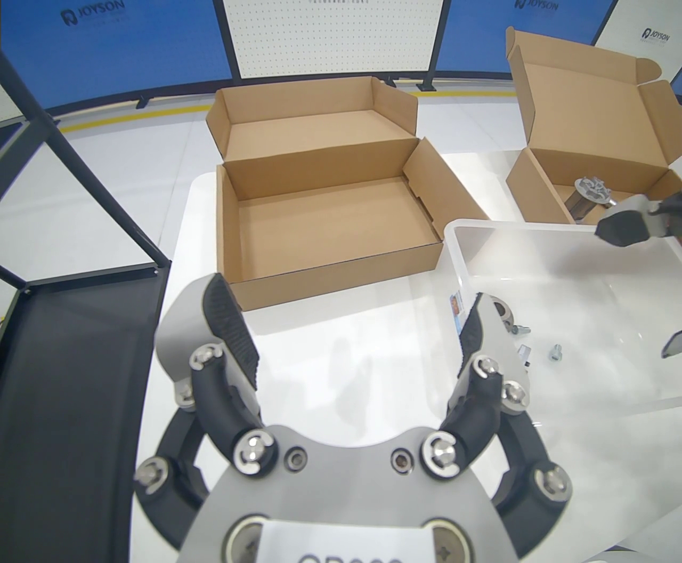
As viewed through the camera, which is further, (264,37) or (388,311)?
(264,37)

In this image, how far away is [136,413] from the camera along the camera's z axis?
1.076 feet

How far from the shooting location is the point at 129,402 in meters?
0.336

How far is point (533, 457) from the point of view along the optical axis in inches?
2.67

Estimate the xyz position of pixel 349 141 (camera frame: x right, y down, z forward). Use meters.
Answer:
(0.027, -0.238, 0.421)

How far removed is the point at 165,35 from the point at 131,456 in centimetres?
214.3

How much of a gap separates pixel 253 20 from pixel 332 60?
55.8cm

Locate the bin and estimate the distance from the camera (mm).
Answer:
(558,250), 310 mm

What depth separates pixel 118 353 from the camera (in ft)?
1.240

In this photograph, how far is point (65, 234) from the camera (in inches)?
47.09

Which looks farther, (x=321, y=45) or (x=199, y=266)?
(x=321, y=45)

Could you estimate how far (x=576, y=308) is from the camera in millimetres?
328

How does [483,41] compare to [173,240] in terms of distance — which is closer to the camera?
[173,240]

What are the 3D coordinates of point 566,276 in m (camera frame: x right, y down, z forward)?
(0.337, -0.010, 0.352)

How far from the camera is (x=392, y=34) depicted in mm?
1649

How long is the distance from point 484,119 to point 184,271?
2.320 m

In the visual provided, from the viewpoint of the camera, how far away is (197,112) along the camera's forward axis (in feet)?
5.790

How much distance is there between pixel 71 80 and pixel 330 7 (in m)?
1.701
